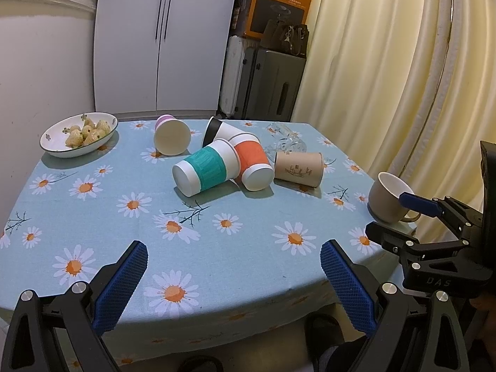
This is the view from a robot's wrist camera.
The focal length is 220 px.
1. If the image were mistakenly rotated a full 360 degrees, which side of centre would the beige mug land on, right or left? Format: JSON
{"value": "right"}
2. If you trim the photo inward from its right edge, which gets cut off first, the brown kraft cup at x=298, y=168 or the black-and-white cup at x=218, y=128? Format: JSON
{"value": "the brown kraft cup"}
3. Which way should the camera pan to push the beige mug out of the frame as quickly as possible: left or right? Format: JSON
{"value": "left"}
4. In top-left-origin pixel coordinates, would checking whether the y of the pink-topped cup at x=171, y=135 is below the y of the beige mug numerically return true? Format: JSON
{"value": "yes"}
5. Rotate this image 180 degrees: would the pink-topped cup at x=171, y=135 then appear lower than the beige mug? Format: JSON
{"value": "yes"}
